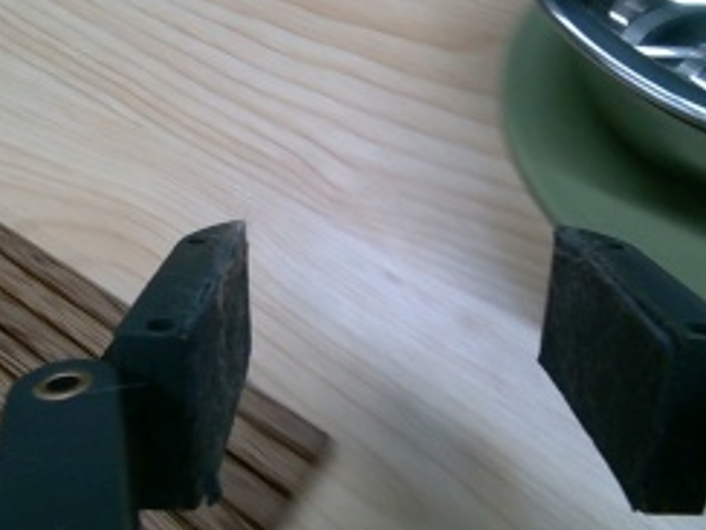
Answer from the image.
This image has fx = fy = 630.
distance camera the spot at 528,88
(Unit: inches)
6.9 in
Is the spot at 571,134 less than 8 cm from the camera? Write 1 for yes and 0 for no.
0
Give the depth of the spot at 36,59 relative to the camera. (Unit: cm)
20.3 cm
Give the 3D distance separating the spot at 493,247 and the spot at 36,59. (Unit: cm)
16.0 cm
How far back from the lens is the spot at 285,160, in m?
0.173 m
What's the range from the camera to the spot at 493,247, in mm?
154 mm
